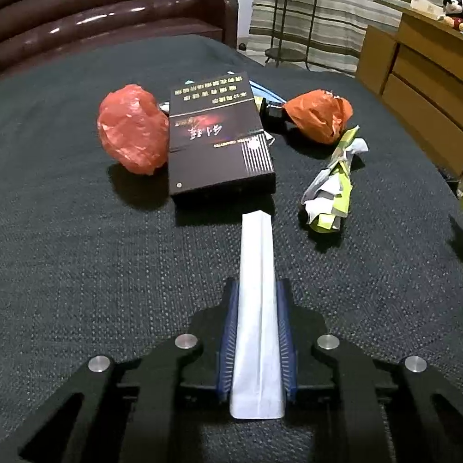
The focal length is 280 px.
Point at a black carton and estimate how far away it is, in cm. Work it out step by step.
Position in the image: (218, 136)
Edges: (168, 141), (263, 128)
Span in pixels = √((263 - 168)² + (141 - 128)²) = 96 px
Physical span ≈ 5.0 cm
Depth = focal length × physical span / span in pixels = 280 × 5.0 / 96 = 14.6 cm
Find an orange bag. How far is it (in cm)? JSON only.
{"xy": [319, 113], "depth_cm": 16.9}
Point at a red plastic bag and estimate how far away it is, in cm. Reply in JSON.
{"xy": [132, 134], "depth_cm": 12.9}
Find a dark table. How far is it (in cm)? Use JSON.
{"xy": [28, 242], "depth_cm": 12.3}
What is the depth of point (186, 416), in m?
0.082
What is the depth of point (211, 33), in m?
1.362
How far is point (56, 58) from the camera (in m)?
1.073
